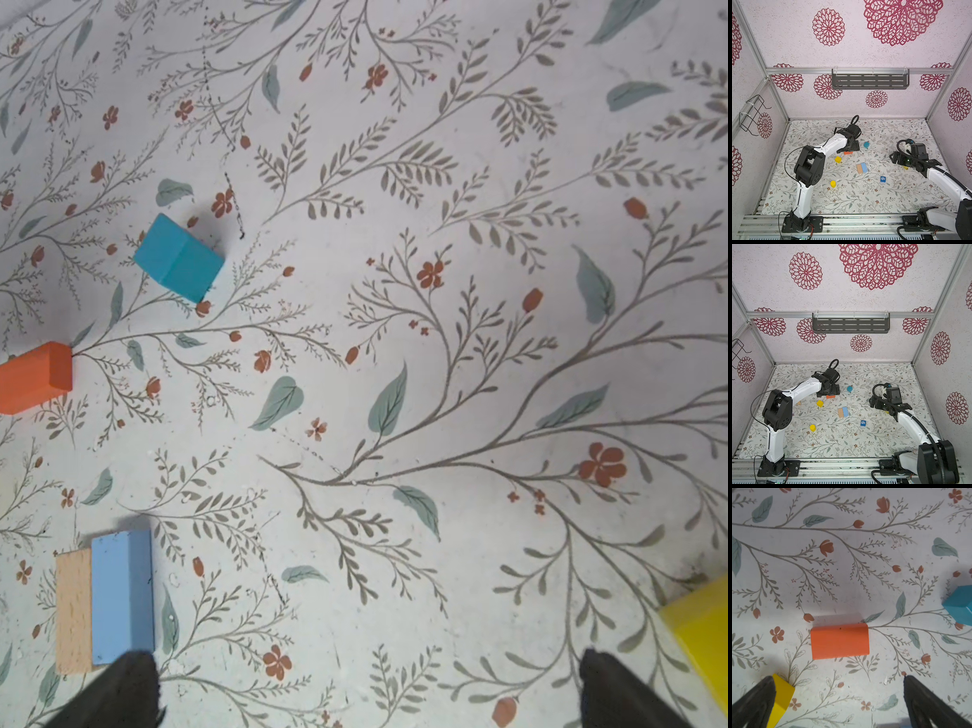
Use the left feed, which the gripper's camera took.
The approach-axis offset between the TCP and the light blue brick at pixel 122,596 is 11.5 cm.
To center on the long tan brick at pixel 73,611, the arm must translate left.
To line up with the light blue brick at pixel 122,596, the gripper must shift left.
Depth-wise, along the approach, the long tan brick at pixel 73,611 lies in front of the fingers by 12.1 cm.
